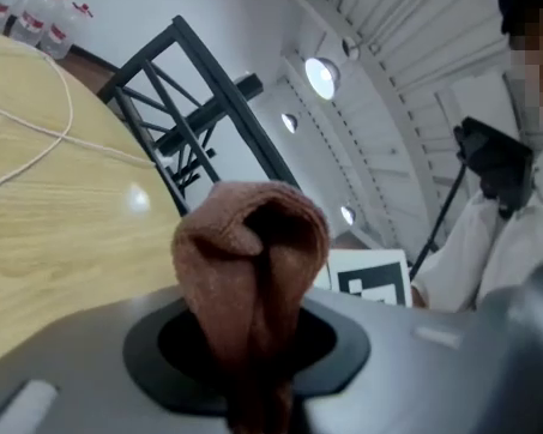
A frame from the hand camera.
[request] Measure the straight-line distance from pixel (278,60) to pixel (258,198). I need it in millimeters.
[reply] 3985 millimeters
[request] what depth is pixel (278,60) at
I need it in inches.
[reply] 108.5 inches
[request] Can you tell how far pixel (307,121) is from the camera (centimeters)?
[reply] 380.3 centimeters
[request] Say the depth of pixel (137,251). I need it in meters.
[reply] 0.206 meters
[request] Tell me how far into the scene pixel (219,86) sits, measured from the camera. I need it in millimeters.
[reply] 486 millimeters
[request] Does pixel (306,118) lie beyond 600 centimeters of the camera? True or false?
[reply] False
